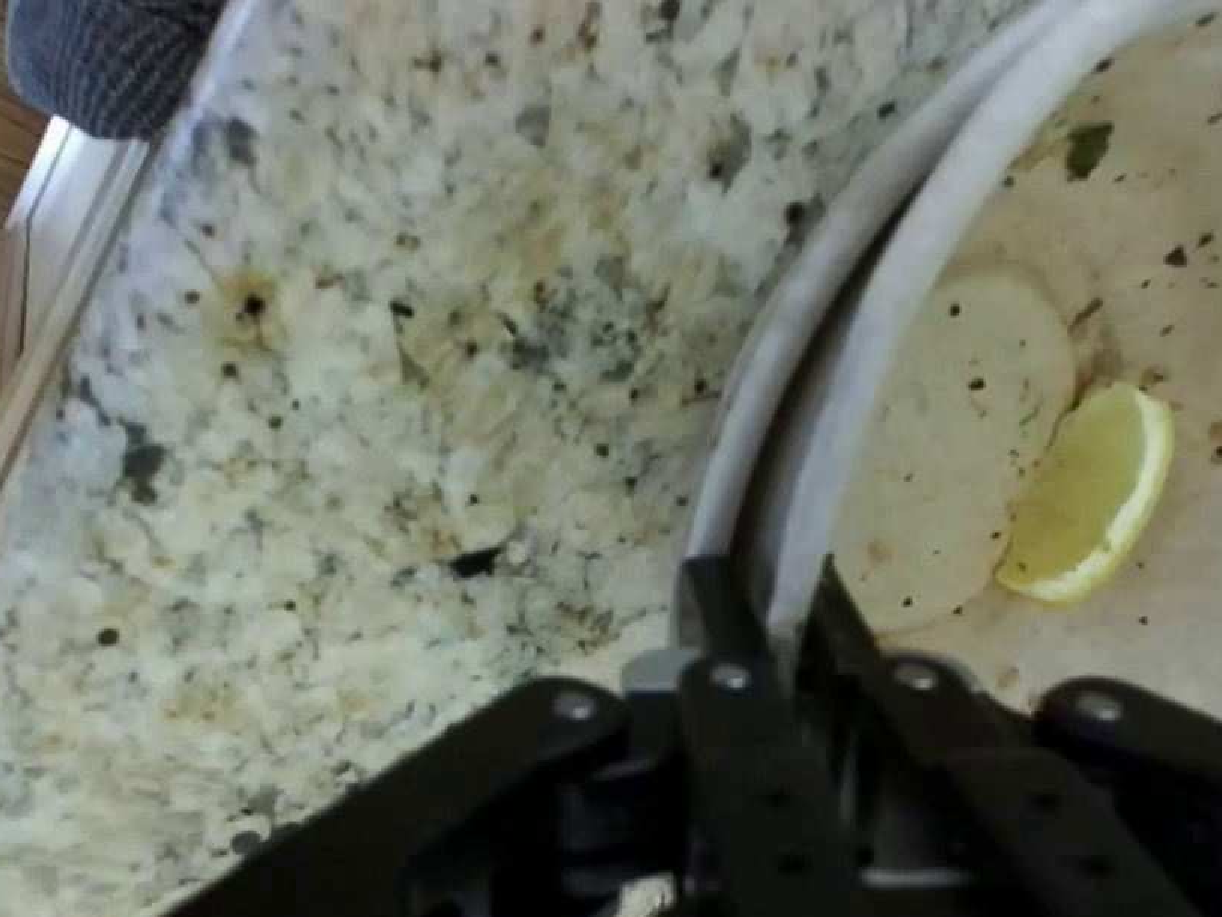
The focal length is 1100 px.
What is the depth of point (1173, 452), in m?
0.266
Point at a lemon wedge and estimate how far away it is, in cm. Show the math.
Pixel: (1088, 494)
Edges: (1034, 599), (1148, 394)
Span in the image = √((1148 − 1034)² + (599 − 394)²) = 235 px
True span ≈ 5.4 cm
Distance from the camera = focal length × true span ÷ span in the image = 1100 × 5.4 ÷ 235 = 25.3 cm
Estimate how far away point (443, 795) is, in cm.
10.4
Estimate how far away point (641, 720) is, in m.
0.129
